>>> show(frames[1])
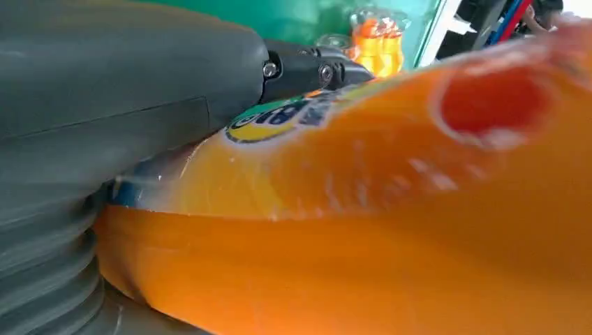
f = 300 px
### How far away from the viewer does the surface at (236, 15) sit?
~29.0 centimetres.

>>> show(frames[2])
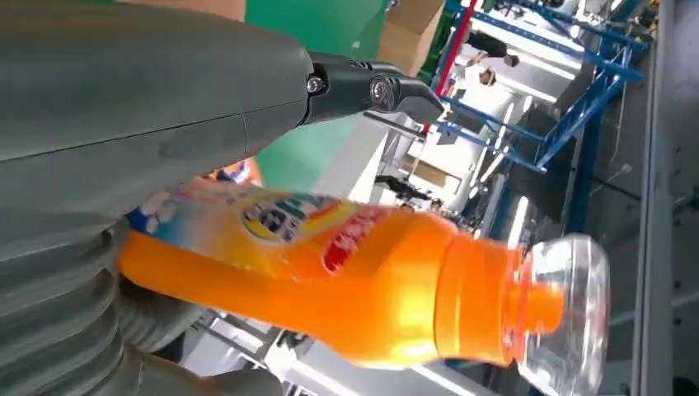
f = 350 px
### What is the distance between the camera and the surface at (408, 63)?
~99.1 centimetres.

